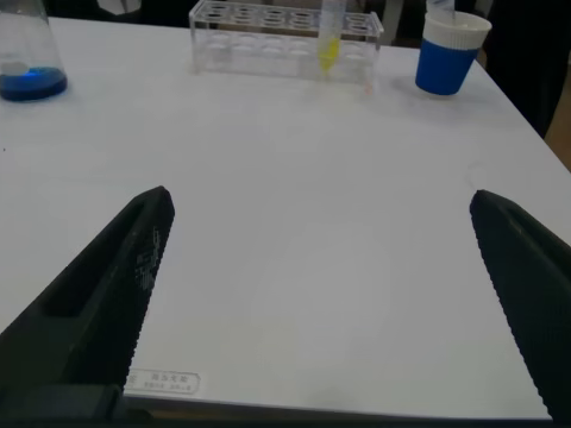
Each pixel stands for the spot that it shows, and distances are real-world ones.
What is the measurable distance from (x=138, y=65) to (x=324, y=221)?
0.364m

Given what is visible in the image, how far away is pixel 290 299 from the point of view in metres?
0.266

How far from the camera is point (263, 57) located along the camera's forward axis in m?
0.533

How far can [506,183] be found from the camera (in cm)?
37.8

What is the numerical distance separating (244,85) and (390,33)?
1.432 metres

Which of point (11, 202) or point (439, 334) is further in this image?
point (11, 202)

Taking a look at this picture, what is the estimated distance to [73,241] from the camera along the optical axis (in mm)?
291

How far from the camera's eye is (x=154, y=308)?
0.254 m

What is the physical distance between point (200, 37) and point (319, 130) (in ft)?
0.840

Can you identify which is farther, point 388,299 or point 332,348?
point 388,299

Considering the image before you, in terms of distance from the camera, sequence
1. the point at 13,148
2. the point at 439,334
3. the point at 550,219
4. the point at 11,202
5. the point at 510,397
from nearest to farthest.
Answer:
the point at 510,397 → the point at 439,334 → the point at 11,202 → the point at 550,219 → the point at 13,148

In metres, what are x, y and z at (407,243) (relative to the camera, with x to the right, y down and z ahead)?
(0.100, 0.024, 0.312)

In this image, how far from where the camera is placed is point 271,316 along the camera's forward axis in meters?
0.255

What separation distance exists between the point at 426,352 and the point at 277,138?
25.8 centimetres

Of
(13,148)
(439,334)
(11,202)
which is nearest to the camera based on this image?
(439,334)

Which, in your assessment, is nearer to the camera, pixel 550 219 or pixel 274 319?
pixel 274 319

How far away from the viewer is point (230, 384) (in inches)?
8.70

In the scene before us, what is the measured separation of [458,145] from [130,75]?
411 mm

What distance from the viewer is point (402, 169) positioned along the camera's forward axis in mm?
385

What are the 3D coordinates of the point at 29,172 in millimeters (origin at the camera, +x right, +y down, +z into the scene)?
(-228, -37, 347)

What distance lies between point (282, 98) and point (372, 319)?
12.37 inches

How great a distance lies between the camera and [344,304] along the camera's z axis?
0.265m

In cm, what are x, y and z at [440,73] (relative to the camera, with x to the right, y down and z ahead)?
(19.4, -17.6, 47.7)
